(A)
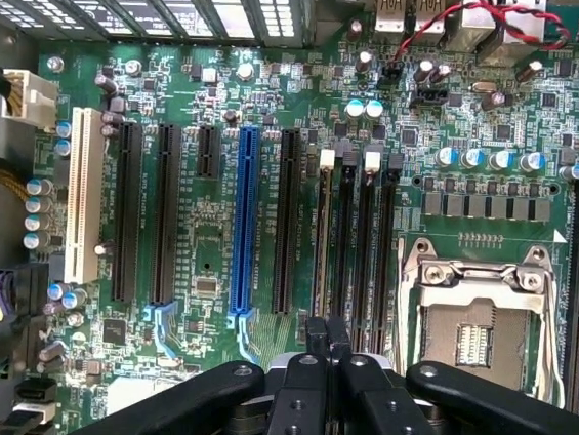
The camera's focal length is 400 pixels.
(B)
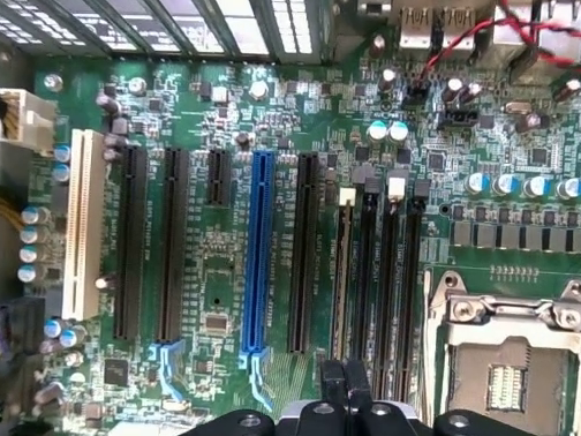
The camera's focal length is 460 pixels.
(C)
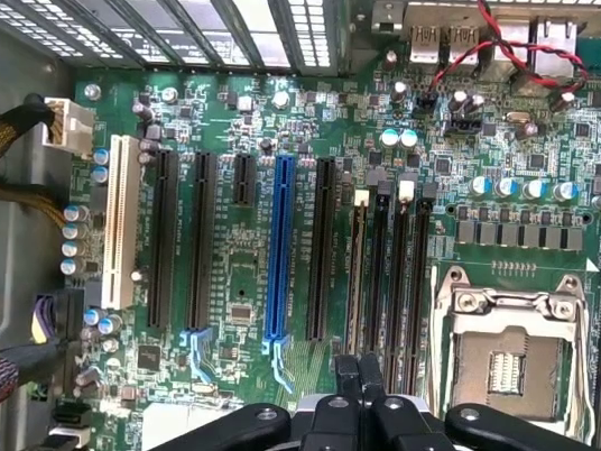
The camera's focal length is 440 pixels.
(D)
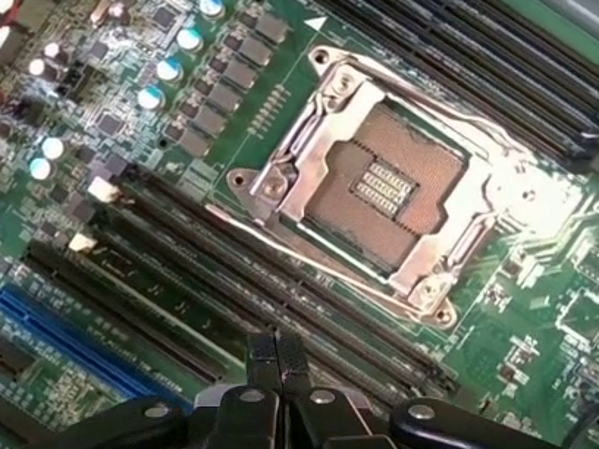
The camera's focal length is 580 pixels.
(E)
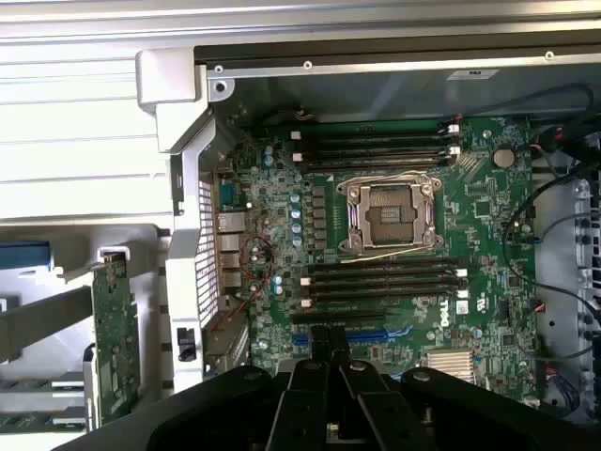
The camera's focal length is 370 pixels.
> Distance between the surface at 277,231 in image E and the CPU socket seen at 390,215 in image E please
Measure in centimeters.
Approx. 10.9 cm
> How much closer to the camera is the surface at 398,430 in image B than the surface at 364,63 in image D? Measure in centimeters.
11.6 cm
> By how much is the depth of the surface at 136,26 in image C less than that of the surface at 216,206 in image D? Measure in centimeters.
3.1 cm
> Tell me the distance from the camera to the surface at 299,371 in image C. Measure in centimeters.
Approx. 22.2 cm
